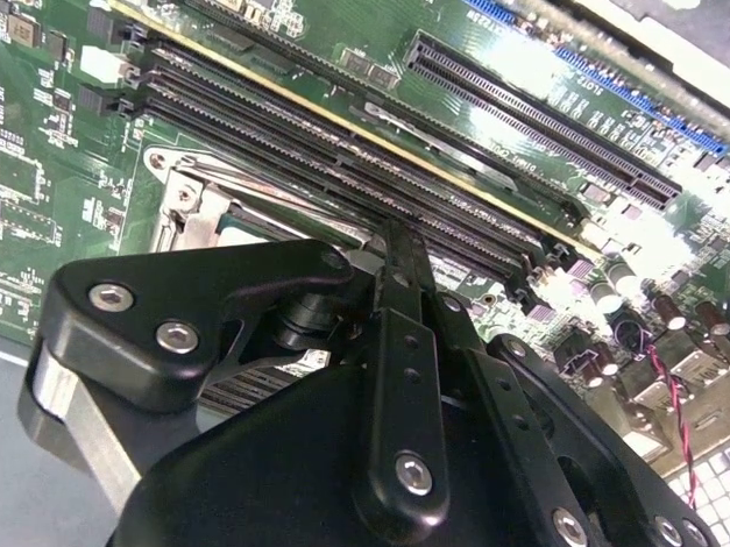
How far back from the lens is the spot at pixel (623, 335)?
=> 0.168 m
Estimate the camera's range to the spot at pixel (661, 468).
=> 0.174 m
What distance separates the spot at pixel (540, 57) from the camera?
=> 0.128 m
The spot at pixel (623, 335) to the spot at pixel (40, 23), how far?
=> 0.215 m
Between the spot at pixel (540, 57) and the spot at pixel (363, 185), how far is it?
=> 0.063 m
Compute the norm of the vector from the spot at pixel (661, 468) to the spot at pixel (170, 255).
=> 0.190 m
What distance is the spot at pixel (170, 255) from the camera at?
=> 0.088 m
